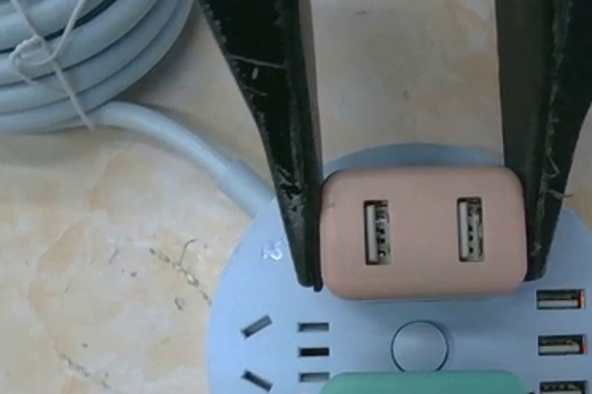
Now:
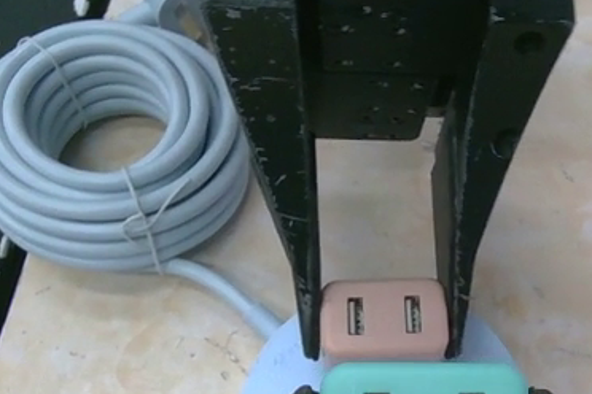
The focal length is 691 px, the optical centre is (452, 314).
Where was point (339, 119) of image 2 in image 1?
out of view
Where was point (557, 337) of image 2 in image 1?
out of view
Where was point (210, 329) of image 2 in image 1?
[156, 236]
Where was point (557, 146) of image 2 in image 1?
out of view
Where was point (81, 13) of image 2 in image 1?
out of view
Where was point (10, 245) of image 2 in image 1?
out of view
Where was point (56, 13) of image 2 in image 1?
out of view
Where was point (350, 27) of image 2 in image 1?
out of view
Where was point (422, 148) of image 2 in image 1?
out of view
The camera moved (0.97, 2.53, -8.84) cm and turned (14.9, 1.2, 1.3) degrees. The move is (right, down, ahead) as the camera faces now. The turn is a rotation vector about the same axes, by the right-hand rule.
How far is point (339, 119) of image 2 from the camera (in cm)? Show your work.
Match in image 1: out of view, so can't triangulate
Depth by eye ~ 23.0 cm
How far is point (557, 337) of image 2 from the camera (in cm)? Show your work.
Match in image 1: out of view, so can't triangulate
Depth by eye ~ 29.9 cm
